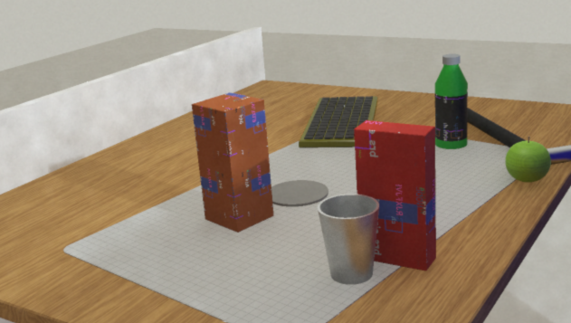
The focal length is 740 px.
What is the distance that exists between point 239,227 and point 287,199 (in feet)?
0.393

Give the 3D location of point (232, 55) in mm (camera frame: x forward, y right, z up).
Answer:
(1801, -129, 257)

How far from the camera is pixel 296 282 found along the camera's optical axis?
36.11 inches

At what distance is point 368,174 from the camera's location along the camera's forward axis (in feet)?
2.997

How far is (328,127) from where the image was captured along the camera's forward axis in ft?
4.773

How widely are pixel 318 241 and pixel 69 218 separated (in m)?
0.409

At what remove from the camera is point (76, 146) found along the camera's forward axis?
141.6 cm

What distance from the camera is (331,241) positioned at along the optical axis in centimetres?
88.5

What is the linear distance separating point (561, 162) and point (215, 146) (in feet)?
1.891

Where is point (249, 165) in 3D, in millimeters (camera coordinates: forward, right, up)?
(1053, -51, -5)

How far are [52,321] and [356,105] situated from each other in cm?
86.6

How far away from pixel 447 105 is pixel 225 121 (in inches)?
18.44

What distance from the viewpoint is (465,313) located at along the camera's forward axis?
828 mm

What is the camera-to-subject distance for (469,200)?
3.646 ft

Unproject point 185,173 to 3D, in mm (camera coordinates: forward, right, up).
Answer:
(1315, -177, -21)

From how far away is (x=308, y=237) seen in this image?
3.390 feet

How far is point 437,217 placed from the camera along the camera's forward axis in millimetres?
1063

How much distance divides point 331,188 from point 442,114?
26.6 cm
